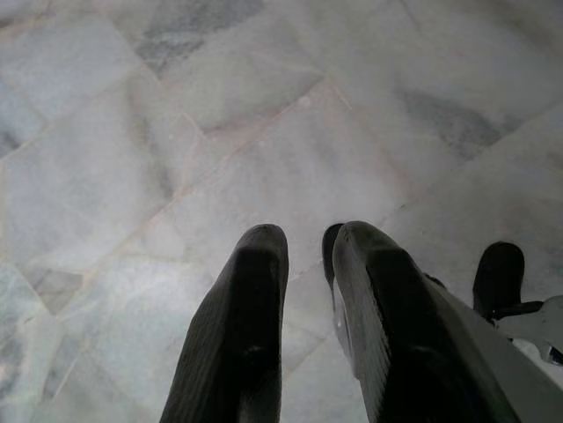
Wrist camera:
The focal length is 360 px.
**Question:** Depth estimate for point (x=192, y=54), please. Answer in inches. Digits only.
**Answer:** 27.0

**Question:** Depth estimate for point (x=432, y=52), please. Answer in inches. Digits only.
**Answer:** 25.6

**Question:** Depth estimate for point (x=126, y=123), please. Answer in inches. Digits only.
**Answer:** 27.3

